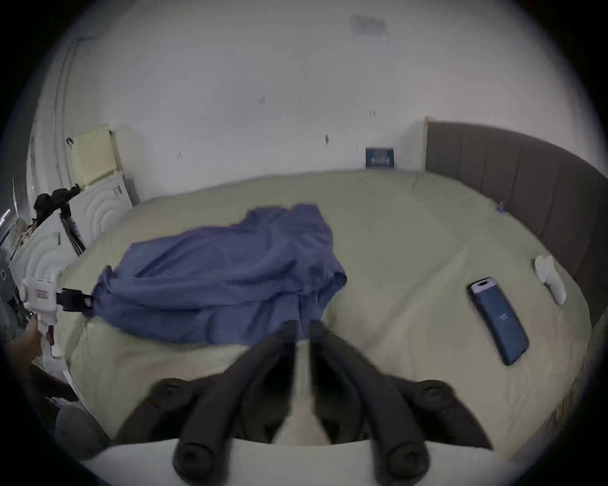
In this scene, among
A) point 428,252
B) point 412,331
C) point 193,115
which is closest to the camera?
point 412,331

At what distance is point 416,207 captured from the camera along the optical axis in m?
0.433

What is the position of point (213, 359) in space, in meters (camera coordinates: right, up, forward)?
(-0.111, -0.142, 0.173)

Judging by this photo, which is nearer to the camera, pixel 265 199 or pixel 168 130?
pixel 265 199

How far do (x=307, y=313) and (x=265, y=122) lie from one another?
1.037m

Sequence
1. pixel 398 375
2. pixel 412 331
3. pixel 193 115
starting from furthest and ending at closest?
1. pixel 193 115
2. pixel 412 331
3. pixel 398 375

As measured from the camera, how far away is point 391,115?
789 mm

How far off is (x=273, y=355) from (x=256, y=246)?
29.0 centimetres

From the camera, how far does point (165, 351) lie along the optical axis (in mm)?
173

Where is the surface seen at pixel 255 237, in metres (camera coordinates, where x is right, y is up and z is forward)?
(-0.103, 0.012, 0.373)

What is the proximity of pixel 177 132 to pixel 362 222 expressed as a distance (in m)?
1.299

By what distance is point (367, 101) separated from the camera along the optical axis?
763 millimetres

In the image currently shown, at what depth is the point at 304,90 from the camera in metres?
0.755

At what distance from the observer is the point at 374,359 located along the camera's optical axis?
16.1 centimetres

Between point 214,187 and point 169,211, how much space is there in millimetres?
343

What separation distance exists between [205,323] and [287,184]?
2.180ft

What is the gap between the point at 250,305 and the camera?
237 mm

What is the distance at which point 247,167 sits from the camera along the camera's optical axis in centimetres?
101.6

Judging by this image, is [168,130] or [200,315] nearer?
[200,315]

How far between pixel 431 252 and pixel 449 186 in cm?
47.3

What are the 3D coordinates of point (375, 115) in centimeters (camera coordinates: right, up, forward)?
(40.5, 73.0, 80.6)

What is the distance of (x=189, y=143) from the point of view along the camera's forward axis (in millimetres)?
916

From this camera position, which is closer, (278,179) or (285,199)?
(285,199)
